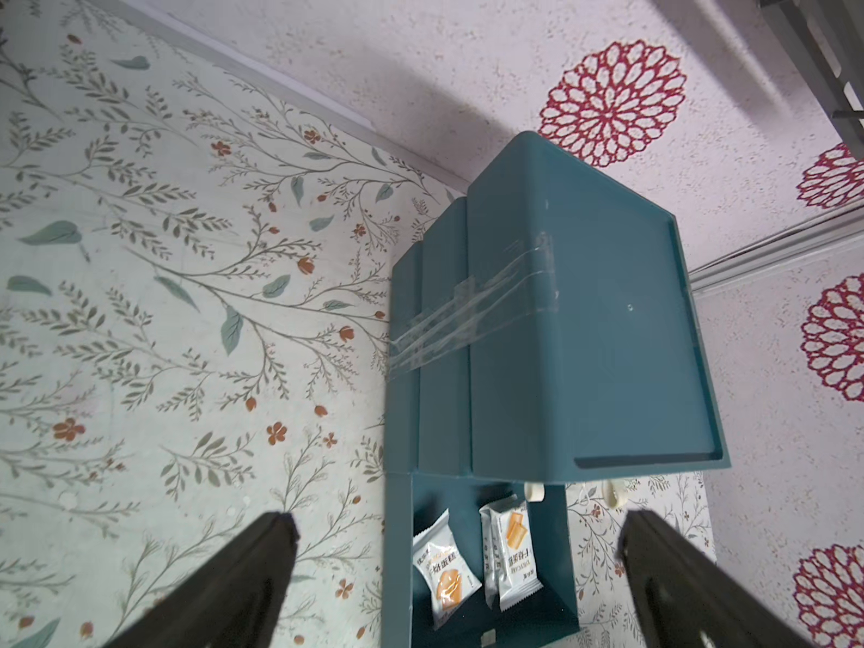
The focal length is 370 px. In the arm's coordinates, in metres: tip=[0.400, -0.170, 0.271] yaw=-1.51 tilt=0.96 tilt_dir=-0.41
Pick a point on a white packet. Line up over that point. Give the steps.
White packet: pixel (447, 575)
Spot straight below the gripper: (292, 487)
Gap right in the picture ≈ 0.141 m
Gap up in the picture ≈ -0.074 m
Picture right, in the arm's axes = (cos(yaw), sin(yaw)) = (cos(-1.51), sin(-1.51)) = (0.061, -0.998)
Picture up, in the arm's axes = (-sin(yaw), cos(yaw)) = (0.998, 0.061)
Move = gap right × picture right + gap up × picture up = 0.141 × (0.061, -0.998) + (-0.074) × (0.998, 0.061) = (-0.065, -0.145) m
Goal = tip + move = (0.400, -0.170) + (-0.065, -0.145) = (0.335, -0.315) m
Length of the move = √((-0.065)² + (-0.145)²) = 0.159 m
Lined up before moving (within 0.02 m)? 0.159 ≥ 0.02, so no
